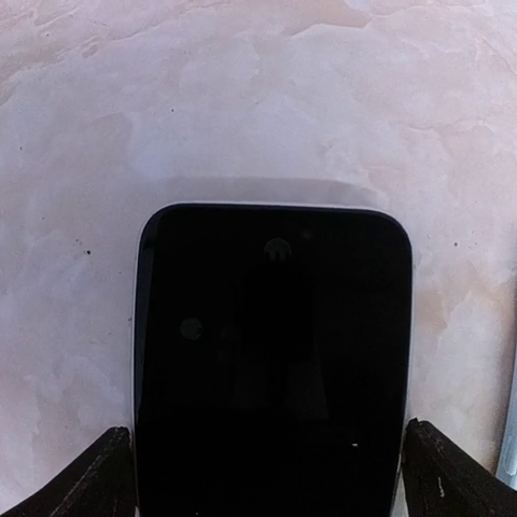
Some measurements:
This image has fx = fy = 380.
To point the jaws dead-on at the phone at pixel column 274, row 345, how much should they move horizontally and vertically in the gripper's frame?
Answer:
0.001 m right and 0.028 m up
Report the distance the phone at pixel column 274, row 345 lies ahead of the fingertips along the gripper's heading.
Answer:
about 0.010 m
